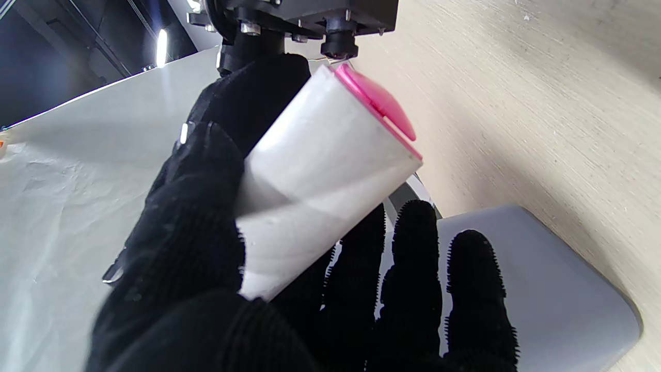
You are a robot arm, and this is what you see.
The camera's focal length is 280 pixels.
Input: The spot at <39, 60> is how far from the camera?
Output: 286 cm
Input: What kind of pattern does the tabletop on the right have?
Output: It has a pale wood-grain pattern with fine streaks.
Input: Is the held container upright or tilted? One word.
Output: Tilted
Input: The spot at <450, 135> or the white cylinder at pixel <319, 175>: which one is nearer the camera?
Output: the white cylinder at pixel <319, 175>
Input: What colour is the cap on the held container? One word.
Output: Pink
Input: dist the spot at <450, 135> to the white cylinder at pixel <319, 175>?
Output: 34 cm
